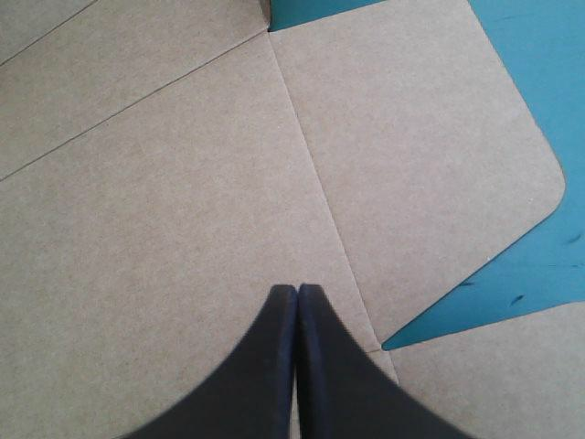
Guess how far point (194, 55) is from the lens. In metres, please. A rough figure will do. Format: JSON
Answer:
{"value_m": 0.28}
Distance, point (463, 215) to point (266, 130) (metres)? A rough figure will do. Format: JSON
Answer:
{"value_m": 0.11}
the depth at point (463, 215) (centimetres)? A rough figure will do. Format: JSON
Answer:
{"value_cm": 20}
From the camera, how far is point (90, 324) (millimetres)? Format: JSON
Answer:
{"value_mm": 263}
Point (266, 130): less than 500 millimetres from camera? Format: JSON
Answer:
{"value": true}
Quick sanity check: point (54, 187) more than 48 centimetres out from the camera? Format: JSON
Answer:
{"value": false}
